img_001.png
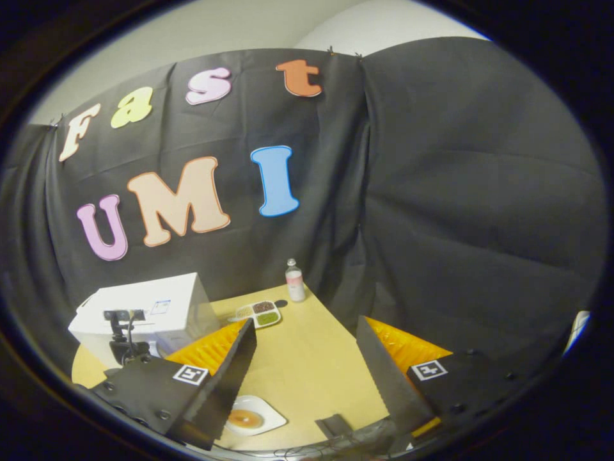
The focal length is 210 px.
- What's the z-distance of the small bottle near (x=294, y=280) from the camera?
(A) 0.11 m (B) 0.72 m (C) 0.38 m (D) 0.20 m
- B
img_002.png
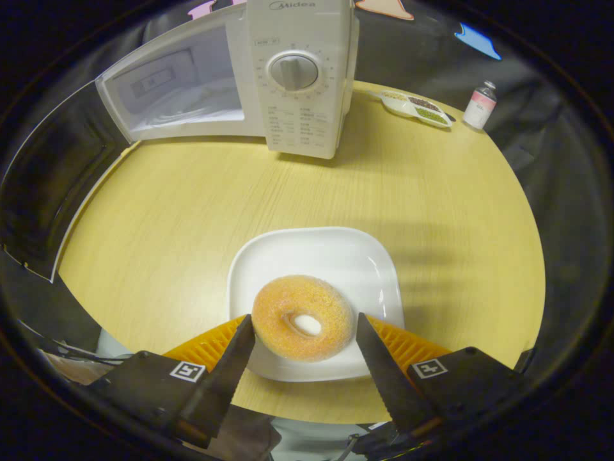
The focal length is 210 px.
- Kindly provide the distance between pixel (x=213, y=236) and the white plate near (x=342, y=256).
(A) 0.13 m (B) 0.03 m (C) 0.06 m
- A
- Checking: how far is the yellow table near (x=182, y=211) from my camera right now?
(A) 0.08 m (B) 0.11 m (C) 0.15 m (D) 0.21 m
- D
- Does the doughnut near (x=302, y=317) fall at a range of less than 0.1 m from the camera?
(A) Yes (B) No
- B
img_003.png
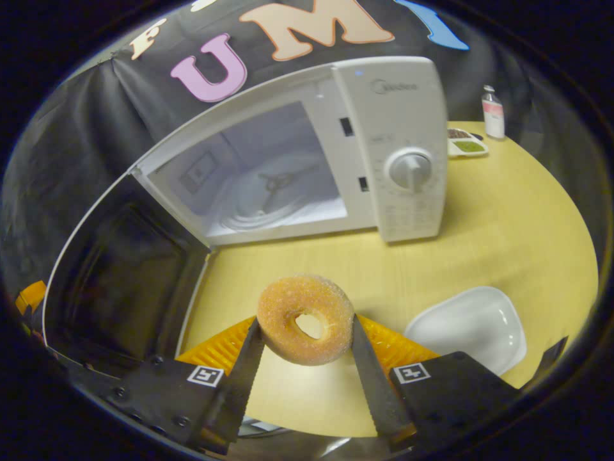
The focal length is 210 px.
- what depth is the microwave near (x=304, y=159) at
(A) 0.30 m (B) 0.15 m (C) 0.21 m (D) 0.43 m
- D
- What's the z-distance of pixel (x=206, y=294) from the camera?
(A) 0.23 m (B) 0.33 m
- B
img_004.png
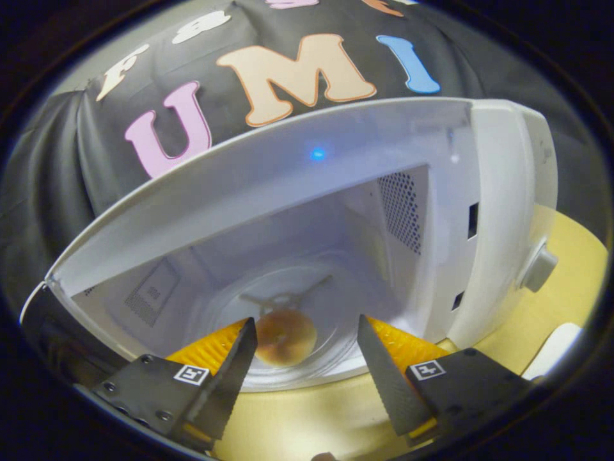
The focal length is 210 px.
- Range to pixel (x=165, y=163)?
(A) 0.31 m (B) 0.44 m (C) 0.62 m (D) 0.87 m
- B
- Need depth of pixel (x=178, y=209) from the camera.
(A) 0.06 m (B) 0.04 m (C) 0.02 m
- A
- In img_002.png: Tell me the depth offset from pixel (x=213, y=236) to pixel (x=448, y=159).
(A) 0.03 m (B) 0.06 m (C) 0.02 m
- B
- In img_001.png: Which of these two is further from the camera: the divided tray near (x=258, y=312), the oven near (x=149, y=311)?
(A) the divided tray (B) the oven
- A
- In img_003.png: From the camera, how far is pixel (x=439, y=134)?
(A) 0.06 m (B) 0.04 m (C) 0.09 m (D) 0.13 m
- D
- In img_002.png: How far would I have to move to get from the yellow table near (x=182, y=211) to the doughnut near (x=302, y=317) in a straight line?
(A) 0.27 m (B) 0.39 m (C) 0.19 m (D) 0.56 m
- C
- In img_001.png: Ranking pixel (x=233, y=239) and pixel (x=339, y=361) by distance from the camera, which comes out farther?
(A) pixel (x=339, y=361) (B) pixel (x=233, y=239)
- B
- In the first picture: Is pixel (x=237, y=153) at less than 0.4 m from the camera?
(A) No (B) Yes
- A
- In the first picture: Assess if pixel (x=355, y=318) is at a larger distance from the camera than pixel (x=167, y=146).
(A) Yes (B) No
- A
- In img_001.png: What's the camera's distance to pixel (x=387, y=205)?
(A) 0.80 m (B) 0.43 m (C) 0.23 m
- A
